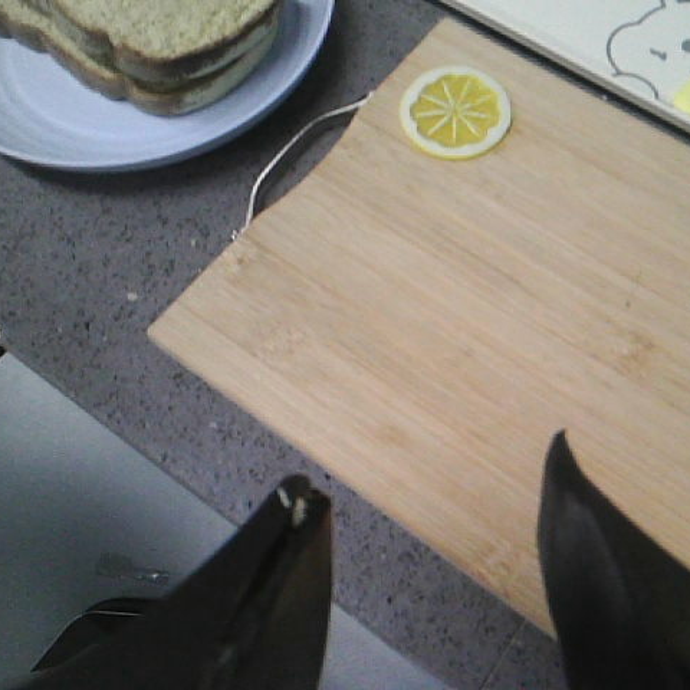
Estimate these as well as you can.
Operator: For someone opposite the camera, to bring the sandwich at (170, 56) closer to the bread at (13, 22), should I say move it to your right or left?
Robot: Right.
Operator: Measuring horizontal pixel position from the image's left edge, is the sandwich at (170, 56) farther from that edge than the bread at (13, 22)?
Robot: Yes.
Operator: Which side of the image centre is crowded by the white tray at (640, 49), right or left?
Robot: Right.
